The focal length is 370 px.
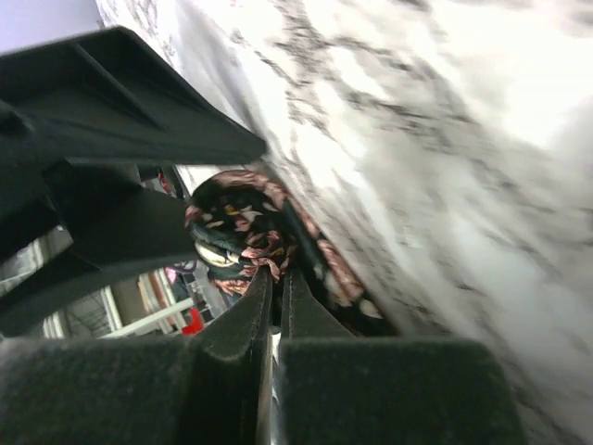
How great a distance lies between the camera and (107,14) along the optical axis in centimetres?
46.1

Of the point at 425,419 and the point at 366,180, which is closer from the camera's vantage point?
the point at 425,419

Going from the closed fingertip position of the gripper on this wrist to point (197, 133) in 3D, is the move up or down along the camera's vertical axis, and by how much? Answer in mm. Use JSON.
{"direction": "up", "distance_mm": 55}

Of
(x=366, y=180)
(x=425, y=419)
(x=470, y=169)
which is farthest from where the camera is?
(x=366, y=180)

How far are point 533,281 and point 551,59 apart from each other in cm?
3.5

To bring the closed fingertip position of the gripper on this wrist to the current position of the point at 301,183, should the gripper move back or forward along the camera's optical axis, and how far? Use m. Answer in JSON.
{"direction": "back", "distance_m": 0.019}

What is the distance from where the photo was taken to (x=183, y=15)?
0.576ft

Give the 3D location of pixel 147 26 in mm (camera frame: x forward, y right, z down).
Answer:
(262, -110, -144)

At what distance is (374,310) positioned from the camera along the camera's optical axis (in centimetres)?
11.5

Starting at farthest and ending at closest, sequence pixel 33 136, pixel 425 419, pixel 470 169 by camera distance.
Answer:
pixel 33 136 → pixel 470 169 → pixel 425 419

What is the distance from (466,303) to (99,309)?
8.349 ft

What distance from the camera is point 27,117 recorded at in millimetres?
120

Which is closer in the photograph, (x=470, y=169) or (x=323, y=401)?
(x=323, y=401)

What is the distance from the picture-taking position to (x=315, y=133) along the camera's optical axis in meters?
0.107

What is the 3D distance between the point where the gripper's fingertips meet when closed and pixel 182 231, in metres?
0.073

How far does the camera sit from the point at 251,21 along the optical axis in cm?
11.6

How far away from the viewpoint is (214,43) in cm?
15.3

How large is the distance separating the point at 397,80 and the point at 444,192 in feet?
0.078

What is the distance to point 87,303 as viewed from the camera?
2.227m

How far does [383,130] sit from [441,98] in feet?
0.059

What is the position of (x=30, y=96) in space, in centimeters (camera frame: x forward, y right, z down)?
(12.8, -9.6, -4.5)

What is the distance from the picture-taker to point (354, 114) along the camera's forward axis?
87mm

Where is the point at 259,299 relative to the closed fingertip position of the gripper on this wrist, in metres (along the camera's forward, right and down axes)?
(-0.045, -0.005, 0.002)

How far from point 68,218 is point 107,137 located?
79mm

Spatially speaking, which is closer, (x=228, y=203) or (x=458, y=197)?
(x=458, y=197)

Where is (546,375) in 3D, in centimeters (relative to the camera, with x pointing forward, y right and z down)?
(6.6, 4.6, 2.8)
